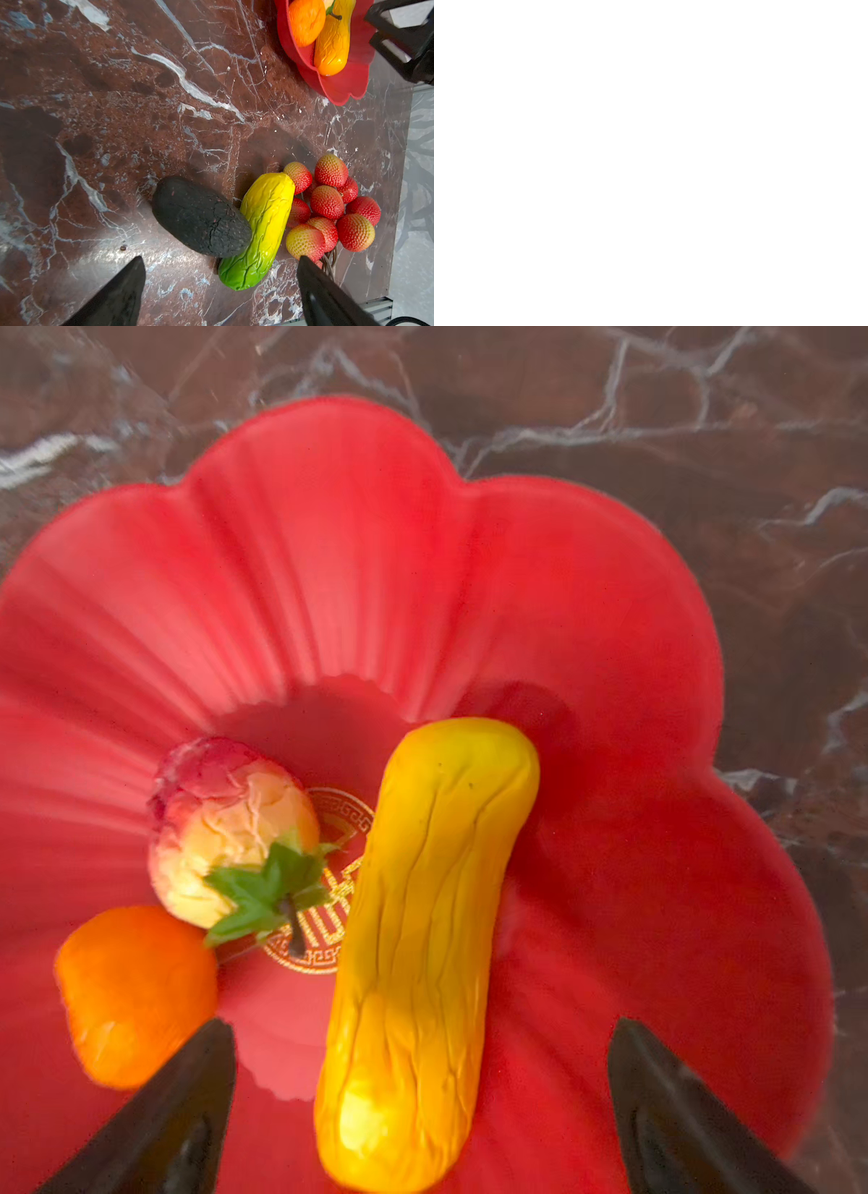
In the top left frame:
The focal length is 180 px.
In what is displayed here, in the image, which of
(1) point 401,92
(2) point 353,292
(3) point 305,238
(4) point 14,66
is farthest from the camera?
(1) point 401,92

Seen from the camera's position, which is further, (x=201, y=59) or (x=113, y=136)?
(x=201, y=59)

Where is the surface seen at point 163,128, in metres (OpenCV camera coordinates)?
(-0.047, -0.029, 0.164)

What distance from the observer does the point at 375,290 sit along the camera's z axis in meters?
0.496

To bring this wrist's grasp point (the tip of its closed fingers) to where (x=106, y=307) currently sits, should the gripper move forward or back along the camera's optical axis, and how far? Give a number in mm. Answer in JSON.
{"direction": "back", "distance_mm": 28}

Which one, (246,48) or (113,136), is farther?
(246,48)

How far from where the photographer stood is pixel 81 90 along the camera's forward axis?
5.16 inches

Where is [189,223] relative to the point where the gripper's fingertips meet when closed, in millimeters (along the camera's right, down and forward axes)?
(-21, -10, 38)

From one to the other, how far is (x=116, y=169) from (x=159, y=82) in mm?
77

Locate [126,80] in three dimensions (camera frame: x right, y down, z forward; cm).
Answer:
(-7.2, -6.1, 14.6)

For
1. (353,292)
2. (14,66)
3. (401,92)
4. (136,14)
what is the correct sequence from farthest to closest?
(401,92), (353,292), (136,14), (14,66)

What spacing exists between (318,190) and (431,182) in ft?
2.287

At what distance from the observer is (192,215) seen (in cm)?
13.3

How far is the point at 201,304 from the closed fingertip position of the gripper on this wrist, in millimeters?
131

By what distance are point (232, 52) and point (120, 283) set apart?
8.37 inches

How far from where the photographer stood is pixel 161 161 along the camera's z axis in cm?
16.4

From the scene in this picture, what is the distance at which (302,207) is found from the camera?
0.229 metres

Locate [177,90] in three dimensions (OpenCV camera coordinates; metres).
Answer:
(-0.036, -0.063, 0.169)

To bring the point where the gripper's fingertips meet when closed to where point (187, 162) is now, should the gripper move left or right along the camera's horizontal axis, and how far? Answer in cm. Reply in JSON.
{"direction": "left", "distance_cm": 3.0}

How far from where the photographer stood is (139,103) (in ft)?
0.499

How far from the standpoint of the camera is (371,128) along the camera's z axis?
0.441 metres

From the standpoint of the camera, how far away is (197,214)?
0.439 feet

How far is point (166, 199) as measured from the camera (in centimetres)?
12.9

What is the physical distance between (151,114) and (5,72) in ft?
0.276

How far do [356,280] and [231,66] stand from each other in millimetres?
525

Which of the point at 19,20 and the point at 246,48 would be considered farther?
the point at 246,48

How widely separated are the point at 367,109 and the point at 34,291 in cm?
59.7
